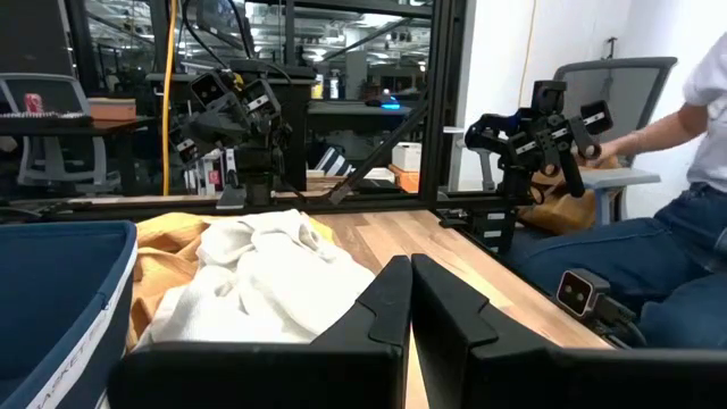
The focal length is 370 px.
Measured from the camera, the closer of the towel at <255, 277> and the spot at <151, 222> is the towel at <255, 277>.
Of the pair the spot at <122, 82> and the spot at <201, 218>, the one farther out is the spot at <122, 82>.
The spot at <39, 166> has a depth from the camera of 253 centimeters.
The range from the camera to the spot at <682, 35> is 235 centimeters.
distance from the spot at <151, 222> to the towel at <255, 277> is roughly 23 centimeters
